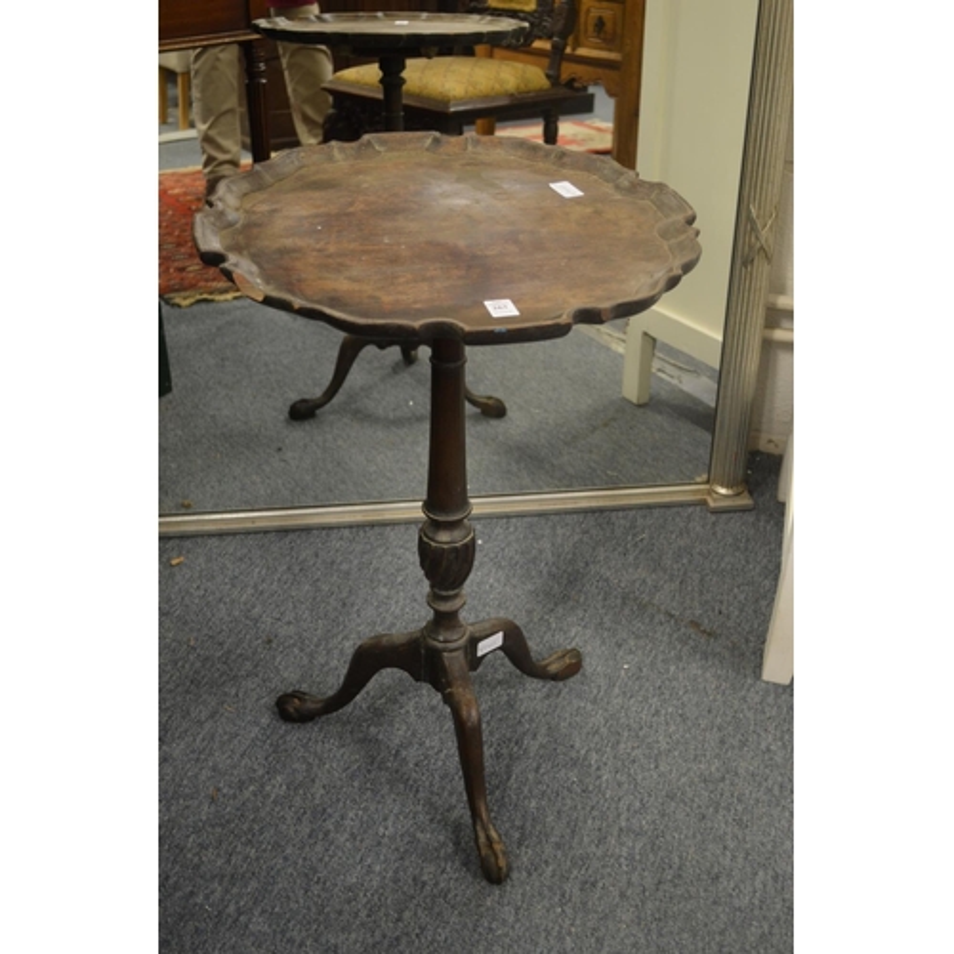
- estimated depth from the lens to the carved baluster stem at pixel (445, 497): 1.81 meters
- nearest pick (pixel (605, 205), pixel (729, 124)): Pixel (605, 205)
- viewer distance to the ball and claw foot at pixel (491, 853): 1.77 meters
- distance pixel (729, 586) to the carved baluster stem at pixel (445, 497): 0.61 meters
